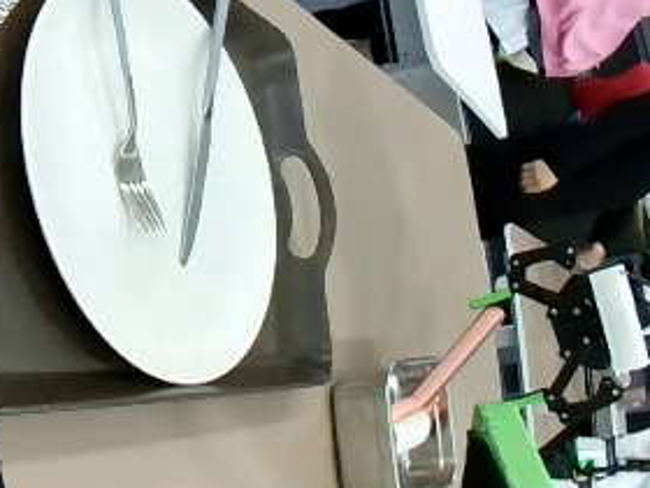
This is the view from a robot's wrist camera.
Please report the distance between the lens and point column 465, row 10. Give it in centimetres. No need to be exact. 168 cm.
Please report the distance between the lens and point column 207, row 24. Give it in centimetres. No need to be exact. 56 cm.
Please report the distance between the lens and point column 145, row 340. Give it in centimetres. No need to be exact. 45 cm.
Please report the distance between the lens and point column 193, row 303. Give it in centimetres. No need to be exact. 50 cm.
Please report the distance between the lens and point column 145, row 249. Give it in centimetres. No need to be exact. 47 cm.
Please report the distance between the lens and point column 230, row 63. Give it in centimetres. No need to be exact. 62 cm.
